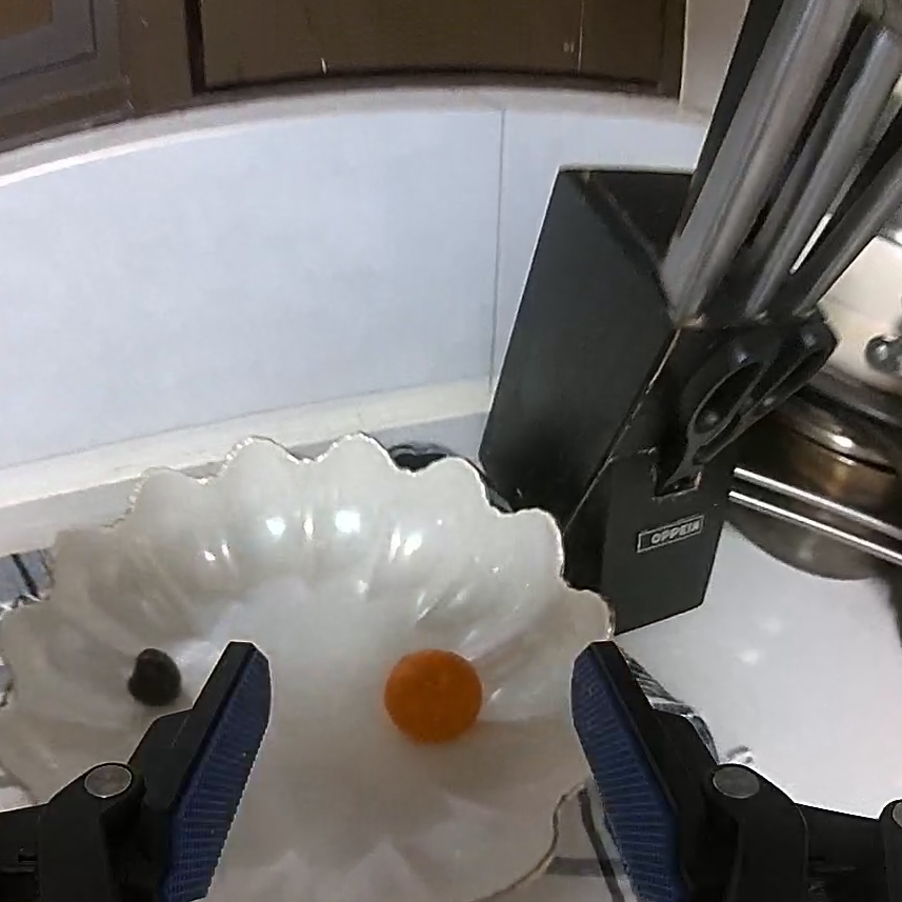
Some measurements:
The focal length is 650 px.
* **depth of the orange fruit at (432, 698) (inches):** 11
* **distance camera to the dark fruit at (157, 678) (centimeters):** 29
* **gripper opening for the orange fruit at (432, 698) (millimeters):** 45
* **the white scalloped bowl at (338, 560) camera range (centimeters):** 37
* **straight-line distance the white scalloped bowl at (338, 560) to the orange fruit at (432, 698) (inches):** 4
